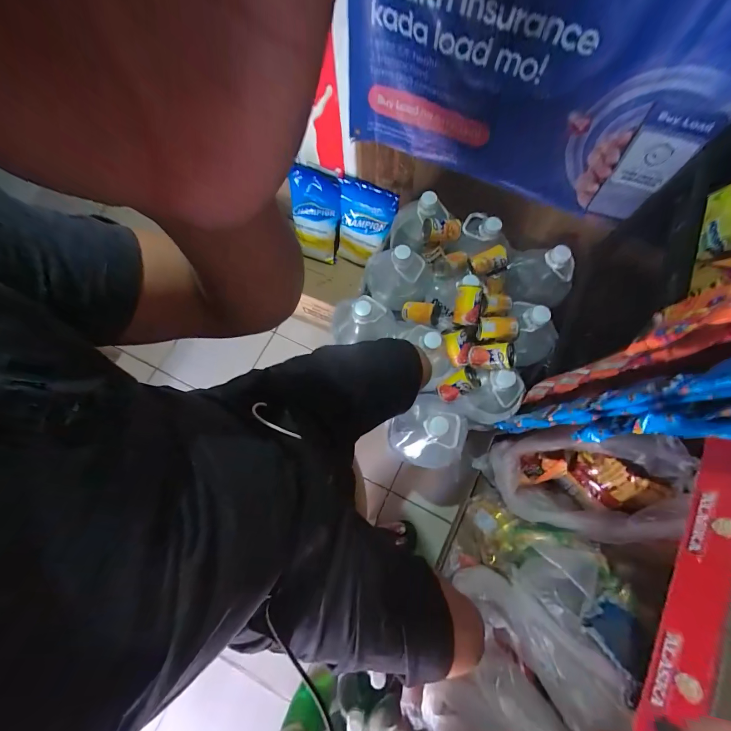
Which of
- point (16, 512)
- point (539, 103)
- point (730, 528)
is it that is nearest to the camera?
point (16, 512)

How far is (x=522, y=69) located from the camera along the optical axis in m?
0.57

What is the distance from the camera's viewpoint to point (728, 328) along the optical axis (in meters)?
0.24

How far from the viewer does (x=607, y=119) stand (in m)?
0.56

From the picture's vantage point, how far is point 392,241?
0.95m

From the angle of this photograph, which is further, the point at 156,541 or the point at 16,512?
the point at 156,541

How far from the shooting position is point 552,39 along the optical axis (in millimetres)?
501

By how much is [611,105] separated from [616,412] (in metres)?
0.55

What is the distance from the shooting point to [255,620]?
0.40 m

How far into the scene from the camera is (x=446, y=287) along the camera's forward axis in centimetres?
82.1

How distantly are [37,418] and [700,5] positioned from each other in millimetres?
814

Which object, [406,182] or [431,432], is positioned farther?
[406,182]

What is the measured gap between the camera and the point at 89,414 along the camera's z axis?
208mm

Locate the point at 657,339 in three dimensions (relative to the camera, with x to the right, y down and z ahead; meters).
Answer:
(0.267, -0.024, 0.293)

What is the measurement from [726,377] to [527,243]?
727 mm

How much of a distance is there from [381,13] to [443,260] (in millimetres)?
458

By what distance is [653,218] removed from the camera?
641 mm

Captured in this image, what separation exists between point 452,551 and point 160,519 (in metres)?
0.70

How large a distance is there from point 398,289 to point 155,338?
1.970 ft

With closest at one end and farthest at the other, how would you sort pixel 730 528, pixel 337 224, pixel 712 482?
pixel 730 528
pixel 712 482
pixel 337 224

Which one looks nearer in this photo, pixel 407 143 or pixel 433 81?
pixel 433 81

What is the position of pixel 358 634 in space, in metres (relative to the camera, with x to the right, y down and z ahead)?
(-0.009, 0.365, 0.436)

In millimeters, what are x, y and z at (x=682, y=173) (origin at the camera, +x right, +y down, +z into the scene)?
(550, -334, 555)
